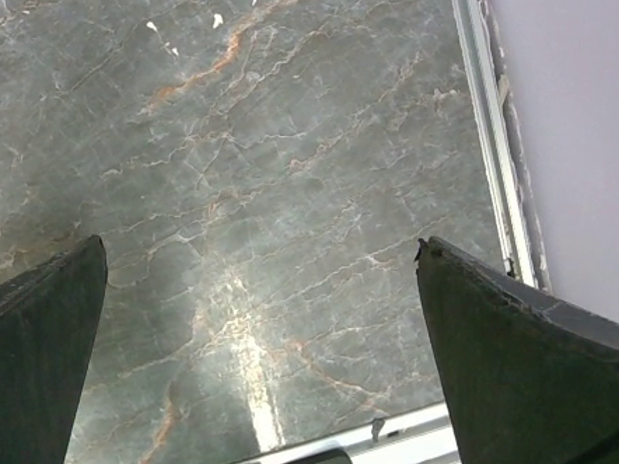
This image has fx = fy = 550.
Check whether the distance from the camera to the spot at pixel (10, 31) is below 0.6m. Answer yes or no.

yes

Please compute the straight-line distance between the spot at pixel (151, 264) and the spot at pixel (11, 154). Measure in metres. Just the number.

0.122

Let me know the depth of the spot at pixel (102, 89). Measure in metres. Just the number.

0.368

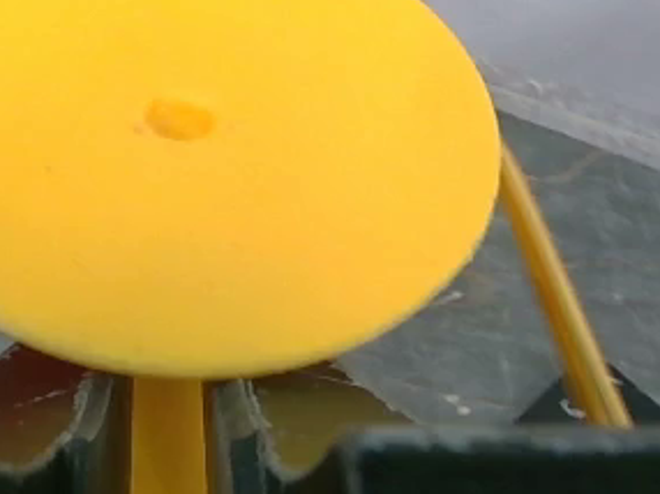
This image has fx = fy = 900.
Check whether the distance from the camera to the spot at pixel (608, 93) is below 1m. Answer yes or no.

yes

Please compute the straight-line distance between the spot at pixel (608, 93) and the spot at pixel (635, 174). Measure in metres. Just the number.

0.052

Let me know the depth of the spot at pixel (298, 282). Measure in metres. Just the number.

0.095

